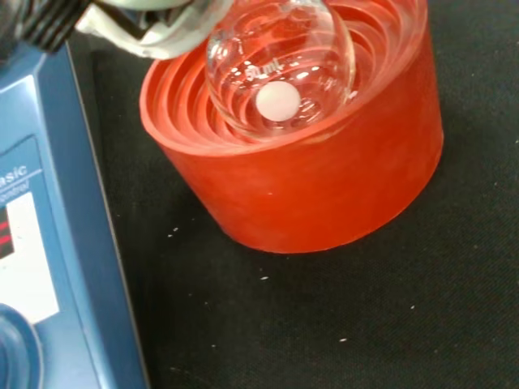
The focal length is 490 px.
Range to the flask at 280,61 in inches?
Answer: 5.8 in.
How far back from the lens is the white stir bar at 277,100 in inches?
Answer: 5.7 in.
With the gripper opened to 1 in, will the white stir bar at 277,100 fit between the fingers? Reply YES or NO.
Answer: YES.
